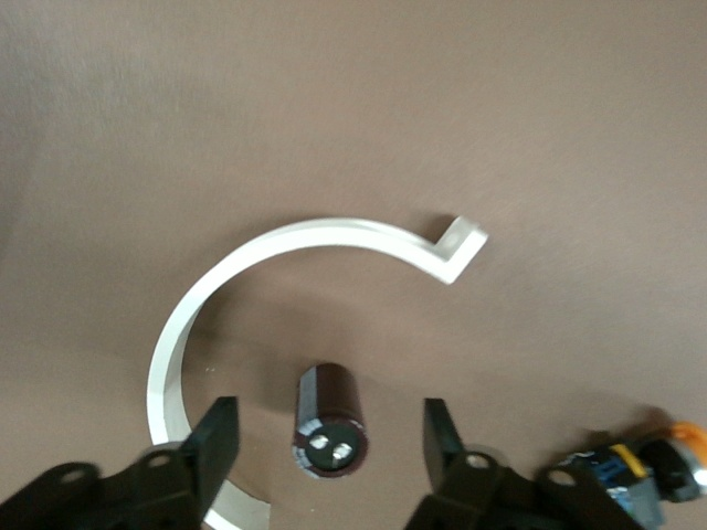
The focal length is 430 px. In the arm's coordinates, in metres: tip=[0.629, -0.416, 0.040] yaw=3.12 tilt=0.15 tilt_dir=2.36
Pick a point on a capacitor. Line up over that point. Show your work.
Capacitor: pixel (328, 399)
Spot straight below the gripper: (330, 431)
Gap right in the picture ≈ 0.000 m
Gap up in the picture ≈ 0.007 m
Picture right, in the arm's axes = (cos(yaw), sin(yaw)) = (cos(3.12), sin(3.12)) = (-1.000, 0.022)
Picture up, in the arm's axes = (-sin(yaw), cos(yaw)) = (-0.022, -1.000)
Move = gap right × picture right + gap up × picture up = 0.000 × (-1.000, 0.022) + 0.007 × (-0.022, -1.000) = (0.000, -0.007) m
Target = tip + move = (0.629, -0.416) + (0.000, -0.007) = (0.629, -0.423) m
Distance to move = √(0.000² + (-0.007)²) = 0.007 m
Lined up before the move (within 0.02 m)? 0.007 < 0.02, so yes
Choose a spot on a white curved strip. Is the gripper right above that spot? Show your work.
White curved strip: pixel (320, 234)
Spot straight below the gripper: (330, 431)
Gap right in the picture ≈ -0.001 m
Gap up in the picture ≈ 0.074 m
Picture right, in the arm's axes = (cos(yaw), sin(yaw)) = (cos(3.12), sin(3.12)) = (-1.000, 0.022)
Picture up, in the arm's axes = (-sin(yaw), cos(yaw)) = (-0.022, -1.000)
Move = gap right × picture right + gap up × picture up = -0.001 × (-1.000, 0.022) + 0.074 × (-0.022, -1.000) = (-0.001, -0.074) m
Target = tip + move = (0.629, -0.416) + (-0.001, -0.074) = (0.628, -0.490) m
Distance to move = √((-0.001)² + (-0.074)²) = 0.074 m
Lined up (within 0.02 m)? 0.074 ≥ 0.02, so no
